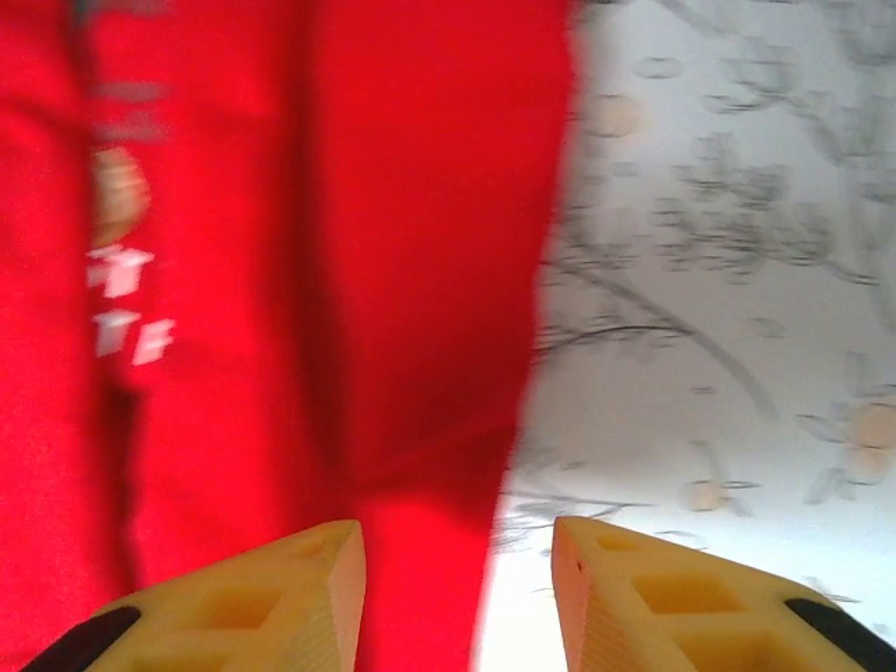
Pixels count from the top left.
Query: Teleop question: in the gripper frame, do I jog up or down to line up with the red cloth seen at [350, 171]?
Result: up
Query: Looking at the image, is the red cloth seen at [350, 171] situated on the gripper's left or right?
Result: left
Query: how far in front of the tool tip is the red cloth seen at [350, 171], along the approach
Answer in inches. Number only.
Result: 1.7
